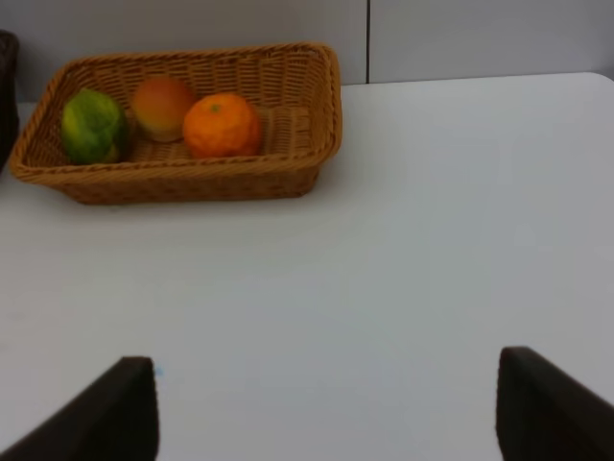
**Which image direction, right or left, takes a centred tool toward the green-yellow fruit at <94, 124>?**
left

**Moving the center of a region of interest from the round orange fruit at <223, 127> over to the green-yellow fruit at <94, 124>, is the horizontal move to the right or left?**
left

